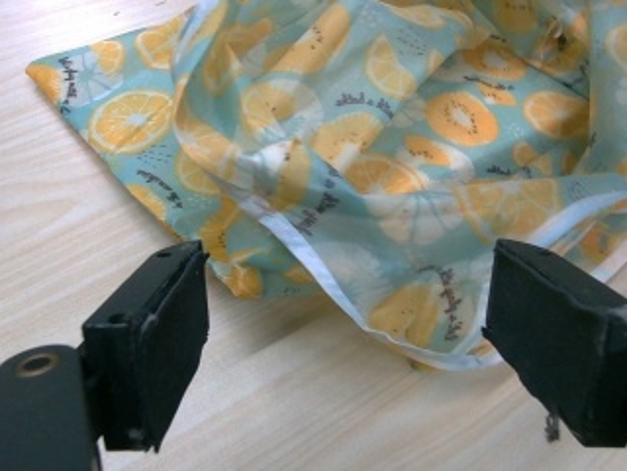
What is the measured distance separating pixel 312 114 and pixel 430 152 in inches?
3.15

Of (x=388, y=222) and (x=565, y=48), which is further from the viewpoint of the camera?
(x=565, y=48)

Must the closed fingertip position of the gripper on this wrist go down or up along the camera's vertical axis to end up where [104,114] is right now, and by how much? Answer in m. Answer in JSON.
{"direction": "up", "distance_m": 0.076}

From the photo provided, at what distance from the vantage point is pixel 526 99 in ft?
0.93

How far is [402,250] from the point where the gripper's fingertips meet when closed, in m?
0.06

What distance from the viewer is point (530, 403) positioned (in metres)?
0.18

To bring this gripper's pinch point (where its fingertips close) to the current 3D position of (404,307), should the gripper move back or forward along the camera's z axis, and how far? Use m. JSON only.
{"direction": "forward", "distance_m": 0.059}

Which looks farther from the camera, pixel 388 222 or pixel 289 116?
pixel 289 116

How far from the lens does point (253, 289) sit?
0.592 ft

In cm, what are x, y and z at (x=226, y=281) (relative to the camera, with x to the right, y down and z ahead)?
(-3.8, 2.0, 18.6)

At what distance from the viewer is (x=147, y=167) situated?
0.723 ft

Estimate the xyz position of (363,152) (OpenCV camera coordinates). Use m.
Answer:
(0.028, -0.046, 0.235)

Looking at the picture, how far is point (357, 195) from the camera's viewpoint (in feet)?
0.50

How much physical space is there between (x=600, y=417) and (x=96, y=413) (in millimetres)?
79

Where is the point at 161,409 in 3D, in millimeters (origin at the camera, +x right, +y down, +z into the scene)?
(-27, 31, 75)

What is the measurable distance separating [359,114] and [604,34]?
0.16 metres

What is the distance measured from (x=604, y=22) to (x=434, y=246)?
0.654 ft

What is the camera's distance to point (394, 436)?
6.58 inches

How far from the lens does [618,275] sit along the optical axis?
0.696 ft

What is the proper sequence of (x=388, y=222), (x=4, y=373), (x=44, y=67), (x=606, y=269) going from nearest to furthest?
1. (x=4, y=373)
2. (x=388, y=222)
3. (x=606, y=269)
4. (x=44, y=67)

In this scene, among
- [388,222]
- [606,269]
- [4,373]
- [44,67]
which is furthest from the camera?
[44,67]

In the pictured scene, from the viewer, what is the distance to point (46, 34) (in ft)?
0.97

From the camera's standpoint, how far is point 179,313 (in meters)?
0.08

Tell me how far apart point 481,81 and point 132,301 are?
28.7cm

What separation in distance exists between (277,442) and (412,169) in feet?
0.51

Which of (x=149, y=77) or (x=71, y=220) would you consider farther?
(x=149, y=77)

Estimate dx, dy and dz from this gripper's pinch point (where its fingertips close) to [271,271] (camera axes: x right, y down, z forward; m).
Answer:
(-0.028, 0.007, 0.063)
